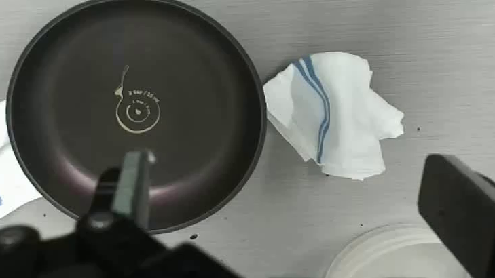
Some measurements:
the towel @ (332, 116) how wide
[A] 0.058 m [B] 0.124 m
B
